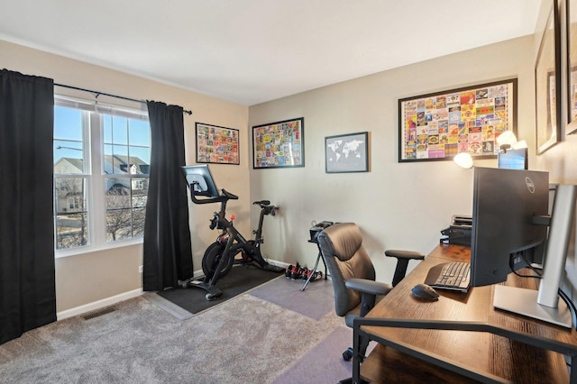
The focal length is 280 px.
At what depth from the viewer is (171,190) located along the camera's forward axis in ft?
11.0

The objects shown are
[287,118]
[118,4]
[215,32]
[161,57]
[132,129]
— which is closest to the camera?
[118,4]

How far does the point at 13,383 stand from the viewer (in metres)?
1.82

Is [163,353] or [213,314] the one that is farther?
[213,314]

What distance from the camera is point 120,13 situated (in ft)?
6.57

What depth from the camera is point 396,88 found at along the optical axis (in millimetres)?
3018

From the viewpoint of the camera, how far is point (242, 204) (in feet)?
14.6

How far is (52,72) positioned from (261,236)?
3125 mm

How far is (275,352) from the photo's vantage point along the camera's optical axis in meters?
2.13

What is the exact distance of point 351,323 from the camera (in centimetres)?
163

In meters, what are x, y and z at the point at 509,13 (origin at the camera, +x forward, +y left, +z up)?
(2.04, -1.64, 1.32)

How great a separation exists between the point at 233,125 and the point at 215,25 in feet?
7.03

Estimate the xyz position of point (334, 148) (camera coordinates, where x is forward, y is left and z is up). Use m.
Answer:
(3.49, -0.59, 0.55)

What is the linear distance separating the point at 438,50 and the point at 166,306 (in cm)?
375

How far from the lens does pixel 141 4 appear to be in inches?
74.7

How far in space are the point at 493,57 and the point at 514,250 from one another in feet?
7.92

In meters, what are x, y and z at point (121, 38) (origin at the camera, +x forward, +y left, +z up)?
(2.34, 1.42, 1.30)

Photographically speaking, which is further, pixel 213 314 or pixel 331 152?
pixel 331 152

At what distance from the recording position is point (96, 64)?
2.84 m

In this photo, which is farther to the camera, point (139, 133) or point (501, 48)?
point (139, 133)

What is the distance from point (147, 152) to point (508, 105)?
3.79 m

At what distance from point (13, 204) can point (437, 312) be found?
3.18 metres

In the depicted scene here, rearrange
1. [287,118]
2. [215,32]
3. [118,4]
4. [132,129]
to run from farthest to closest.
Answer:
[287,118] > [132,129] > [215,32] > [118,4]
